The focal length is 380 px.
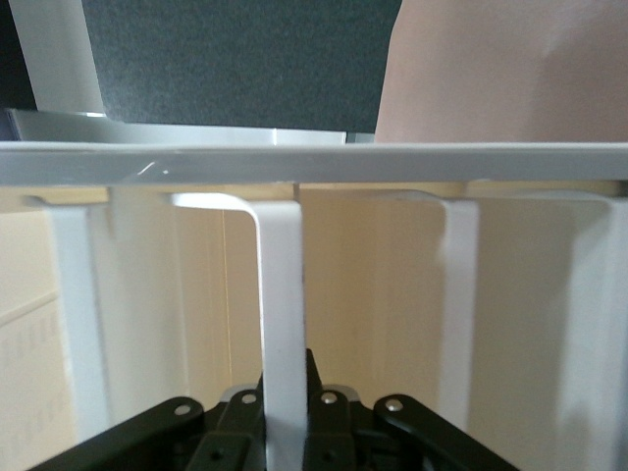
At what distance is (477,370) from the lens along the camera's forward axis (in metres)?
0.251

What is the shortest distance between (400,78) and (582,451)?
16.96 inches

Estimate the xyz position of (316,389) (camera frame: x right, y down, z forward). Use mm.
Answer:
(0, 49, 126)

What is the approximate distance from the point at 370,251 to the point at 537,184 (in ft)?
0.305

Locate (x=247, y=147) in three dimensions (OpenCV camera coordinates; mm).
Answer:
(-22, -29, 119)

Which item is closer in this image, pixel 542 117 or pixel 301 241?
pixel 301 241

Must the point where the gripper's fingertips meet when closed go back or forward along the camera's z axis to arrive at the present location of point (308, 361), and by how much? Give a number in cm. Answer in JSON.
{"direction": "back", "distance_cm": 2.8}

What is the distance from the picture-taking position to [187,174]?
11.9 cm

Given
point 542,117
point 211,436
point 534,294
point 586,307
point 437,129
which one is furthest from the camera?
point 437,129

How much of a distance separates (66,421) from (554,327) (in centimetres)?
27.7

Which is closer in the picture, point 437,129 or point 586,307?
point 586,307

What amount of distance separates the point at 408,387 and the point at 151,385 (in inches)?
4.57

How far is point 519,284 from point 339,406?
0.144m

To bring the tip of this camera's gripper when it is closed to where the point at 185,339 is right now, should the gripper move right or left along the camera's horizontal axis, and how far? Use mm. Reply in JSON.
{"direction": "left", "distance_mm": 61}

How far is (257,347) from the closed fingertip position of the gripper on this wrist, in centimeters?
9.2

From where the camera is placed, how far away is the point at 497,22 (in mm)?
277

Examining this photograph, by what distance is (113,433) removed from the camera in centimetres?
10.1

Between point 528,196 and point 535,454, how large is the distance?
0.139 m

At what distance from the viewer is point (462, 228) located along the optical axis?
0.138 meters

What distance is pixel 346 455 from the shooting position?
87 millimetres

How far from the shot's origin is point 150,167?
0.385 ft

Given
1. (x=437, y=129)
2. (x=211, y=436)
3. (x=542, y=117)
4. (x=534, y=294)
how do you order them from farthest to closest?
(x=437, y=129), (x=542, y=117), (x=534, y=294), (x=211, y=436)

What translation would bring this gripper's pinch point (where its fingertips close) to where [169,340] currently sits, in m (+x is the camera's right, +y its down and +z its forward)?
(-0.062, -0.013, 0.021)

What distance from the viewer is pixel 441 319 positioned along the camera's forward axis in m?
0.146

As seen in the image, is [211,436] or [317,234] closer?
[211,436]

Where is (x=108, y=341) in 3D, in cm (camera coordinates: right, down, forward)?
(-7.2, 3.5, 13.0)

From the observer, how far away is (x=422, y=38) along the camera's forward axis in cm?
41.1
